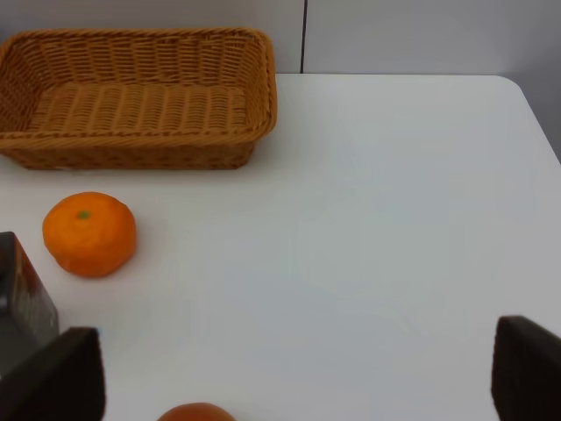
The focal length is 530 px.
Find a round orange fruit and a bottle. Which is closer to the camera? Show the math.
Round orange fruit: pixel (90, 228), depth ≈ 42.8 cm
Bottle: pixel (28, 310), depth ≈ 35.4 cm
Comparison: 35.4 < 42.8
Answer: bottle
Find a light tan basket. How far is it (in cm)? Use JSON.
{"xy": [94, 98], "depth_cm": 60.4}
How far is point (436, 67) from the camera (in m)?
0.665
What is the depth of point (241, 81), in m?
0.624
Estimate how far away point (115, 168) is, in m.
0.546
